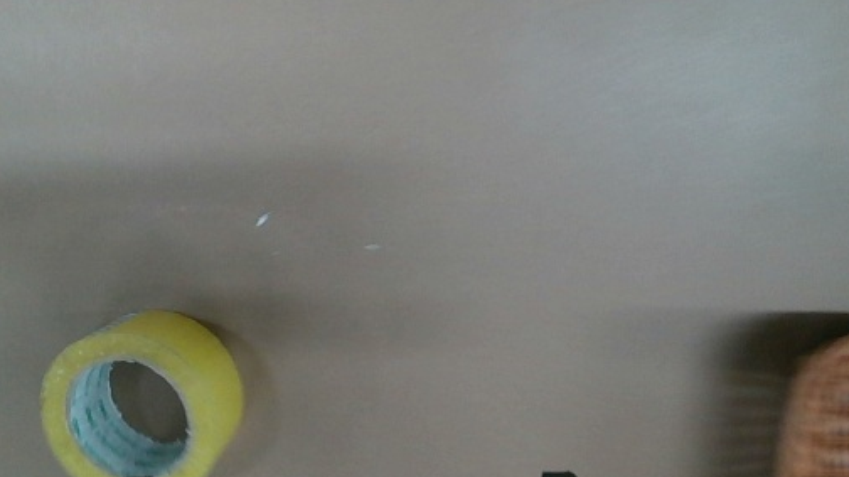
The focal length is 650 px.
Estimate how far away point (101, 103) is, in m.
0.38
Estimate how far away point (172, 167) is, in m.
0.39
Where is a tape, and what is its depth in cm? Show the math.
Pixel: (98, 447)
Edges: (57, 456), (232, 365)
Apparent size = √((232 - 57)² + (456 - 365)²) = 197 px
Real size ≈ 10.4 cm
Distance from the camera = focal length · real size / apparent size = 650 · 10.4 / 197 = 34.3 cm
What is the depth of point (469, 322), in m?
0.39
